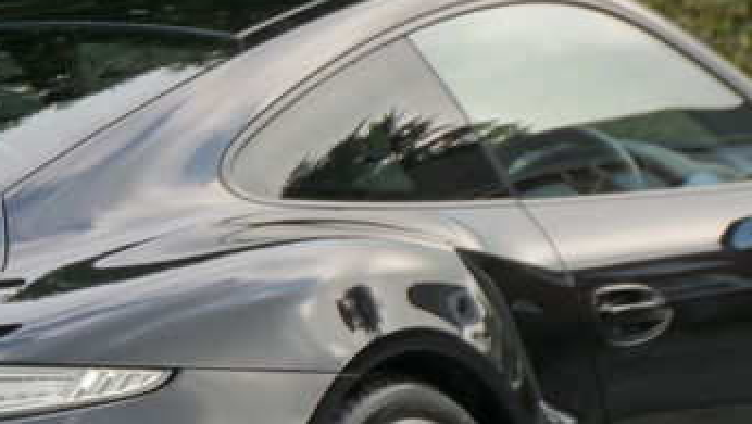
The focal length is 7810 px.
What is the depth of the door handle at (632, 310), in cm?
1213.8
